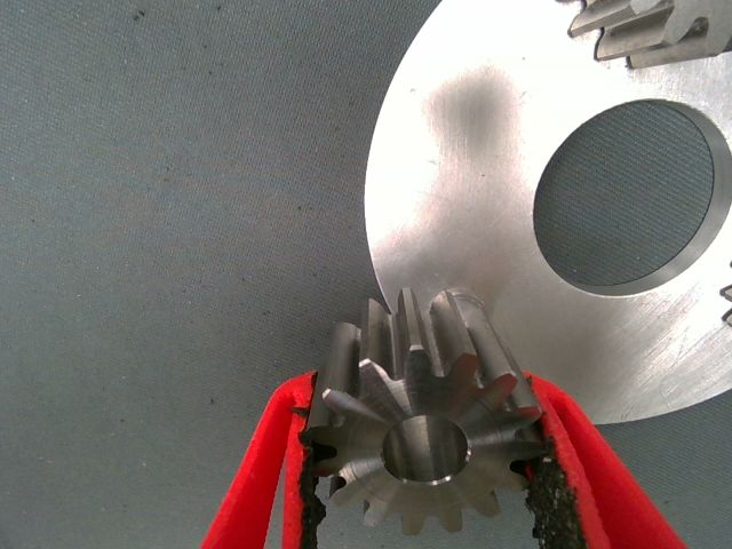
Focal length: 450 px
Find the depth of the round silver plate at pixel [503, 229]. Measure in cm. I'd estimate 11.7 centimetres.
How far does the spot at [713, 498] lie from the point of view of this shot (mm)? Around 158 millimetres.
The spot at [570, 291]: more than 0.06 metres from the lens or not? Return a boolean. true
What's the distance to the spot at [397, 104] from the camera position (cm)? Its depth is about 10.7 centimetres.
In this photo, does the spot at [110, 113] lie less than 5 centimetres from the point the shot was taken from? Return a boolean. false
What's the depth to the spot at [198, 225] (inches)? The spot at [198, 225] sits about 4.9 inches away.
